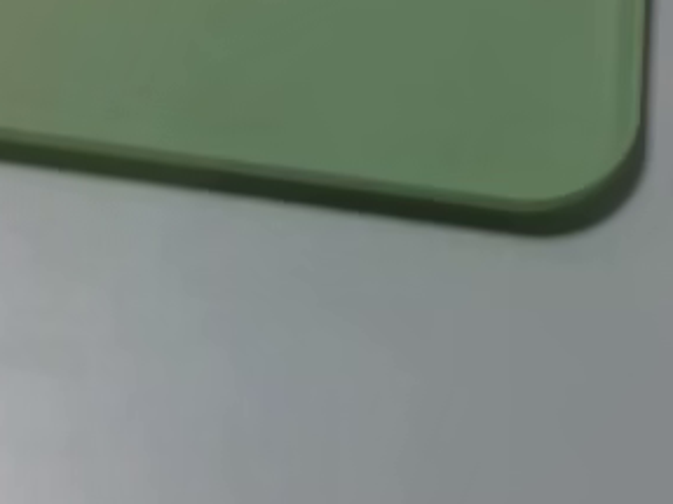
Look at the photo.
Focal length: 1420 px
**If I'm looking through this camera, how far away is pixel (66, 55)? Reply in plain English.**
The camera is 416 mm from pixel (66, 55).

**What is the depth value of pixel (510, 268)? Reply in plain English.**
Depth: 389 mm.

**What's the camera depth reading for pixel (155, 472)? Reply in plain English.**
The camera is 363 mm from pixel (155, 472).

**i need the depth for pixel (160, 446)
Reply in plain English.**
The depth is 366 mm.

